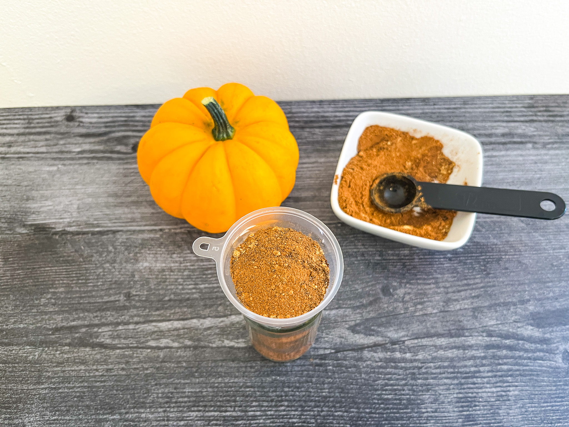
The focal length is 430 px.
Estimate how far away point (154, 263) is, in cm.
26.6
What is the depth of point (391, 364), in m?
0.244
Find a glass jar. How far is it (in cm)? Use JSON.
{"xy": [282, 339], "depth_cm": 22.6}
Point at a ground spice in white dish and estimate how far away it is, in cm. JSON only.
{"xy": [390, 160], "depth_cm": 27.7}
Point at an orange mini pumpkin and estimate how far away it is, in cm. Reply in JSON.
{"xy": [218, 156], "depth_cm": 23.6}
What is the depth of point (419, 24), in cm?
27.7
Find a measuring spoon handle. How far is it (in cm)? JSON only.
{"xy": [491, 200], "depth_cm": 24.0}
